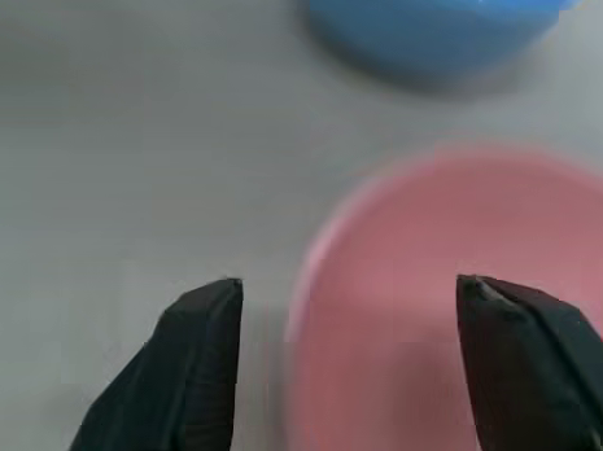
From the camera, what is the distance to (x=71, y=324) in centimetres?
13.7

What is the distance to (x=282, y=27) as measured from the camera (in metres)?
0.22

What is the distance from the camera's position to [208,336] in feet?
0.24

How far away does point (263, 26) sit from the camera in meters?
0.22

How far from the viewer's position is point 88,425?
6.1 cm

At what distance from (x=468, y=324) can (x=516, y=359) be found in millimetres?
24

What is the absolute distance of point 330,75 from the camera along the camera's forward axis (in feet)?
0.71

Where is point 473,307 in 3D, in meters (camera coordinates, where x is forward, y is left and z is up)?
(0.092, -0.031, -0.015)

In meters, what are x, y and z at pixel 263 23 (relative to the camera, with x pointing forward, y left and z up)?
(0.221, 0.016, 0.087)

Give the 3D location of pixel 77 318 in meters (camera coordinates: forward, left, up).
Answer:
(0.138, 0.061, -0.025)

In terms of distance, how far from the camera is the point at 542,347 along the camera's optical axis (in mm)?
68

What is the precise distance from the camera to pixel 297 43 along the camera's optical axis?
0.22 m

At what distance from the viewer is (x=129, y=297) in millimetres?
144
